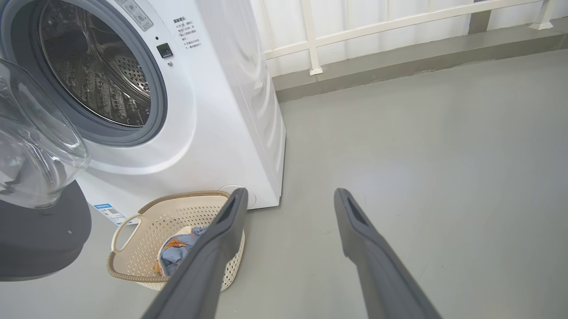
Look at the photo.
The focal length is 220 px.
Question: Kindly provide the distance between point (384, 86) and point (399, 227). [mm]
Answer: about 779 mm

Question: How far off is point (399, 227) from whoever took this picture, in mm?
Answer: about 497 mm

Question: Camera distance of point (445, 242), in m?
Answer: about 0.447 m

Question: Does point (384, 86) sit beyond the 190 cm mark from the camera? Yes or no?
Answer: no

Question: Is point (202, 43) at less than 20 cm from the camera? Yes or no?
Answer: no

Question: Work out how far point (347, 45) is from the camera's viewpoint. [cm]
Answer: about 122.5 cm

